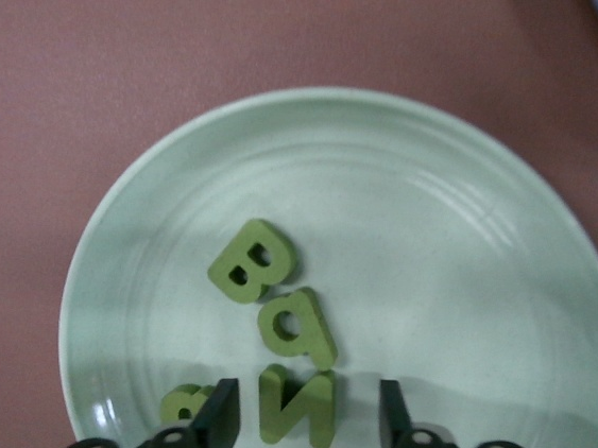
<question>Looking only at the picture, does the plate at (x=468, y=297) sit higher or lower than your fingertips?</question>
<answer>The plate at (x=468, y=297) is higher in the picture.</answer>
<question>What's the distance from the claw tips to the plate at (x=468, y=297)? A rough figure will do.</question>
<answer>0.08 metres in a straight line.</answer>
